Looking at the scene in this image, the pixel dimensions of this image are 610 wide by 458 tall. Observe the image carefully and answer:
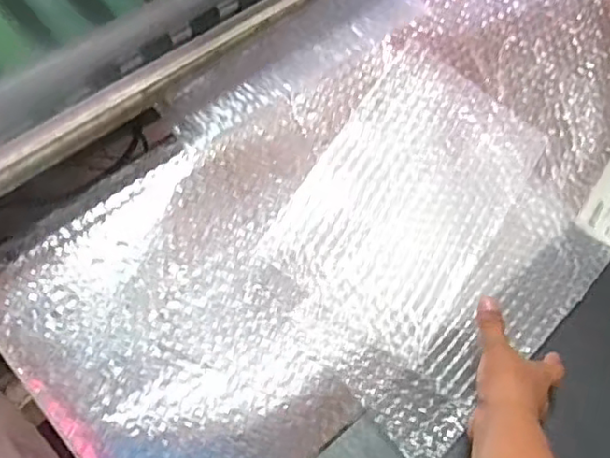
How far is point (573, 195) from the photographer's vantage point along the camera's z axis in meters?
0.669

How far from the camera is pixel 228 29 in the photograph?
53.1cm

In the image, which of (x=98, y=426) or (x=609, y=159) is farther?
(x=609, y=159)

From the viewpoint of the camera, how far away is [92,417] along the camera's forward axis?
0.549 meters

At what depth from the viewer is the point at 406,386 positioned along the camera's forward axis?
1.901 feet

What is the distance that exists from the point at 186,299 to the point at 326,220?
15.3cm

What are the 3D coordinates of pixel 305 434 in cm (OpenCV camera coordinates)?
(0.0, 18.6, 57.4)

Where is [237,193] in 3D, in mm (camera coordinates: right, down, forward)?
(-65, -34, 609)

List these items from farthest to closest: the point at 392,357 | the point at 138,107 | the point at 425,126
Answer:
the point at 425,126 > the point at 392,357 > the point at 138,107

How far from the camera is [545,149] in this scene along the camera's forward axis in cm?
66.4

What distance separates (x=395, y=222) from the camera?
2.040ft

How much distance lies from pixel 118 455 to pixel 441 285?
0.326m

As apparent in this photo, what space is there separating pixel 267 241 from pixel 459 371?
219 mm

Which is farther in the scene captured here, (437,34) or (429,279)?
(437,34)

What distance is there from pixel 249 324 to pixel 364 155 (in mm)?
206

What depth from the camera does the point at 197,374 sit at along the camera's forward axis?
22.39 inches

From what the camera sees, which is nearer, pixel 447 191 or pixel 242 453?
pixel 242 453

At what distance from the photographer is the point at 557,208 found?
2.156 ft

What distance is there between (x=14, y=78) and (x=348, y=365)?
0.369 meters

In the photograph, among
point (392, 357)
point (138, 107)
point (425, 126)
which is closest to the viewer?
point (138, 107)

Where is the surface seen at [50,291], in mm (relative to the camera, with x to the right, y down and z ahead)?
(-221, 54, 558)

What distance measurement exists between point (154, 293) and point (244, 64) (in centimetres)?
22.6

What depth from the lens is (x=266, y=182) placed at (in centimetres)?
61.6
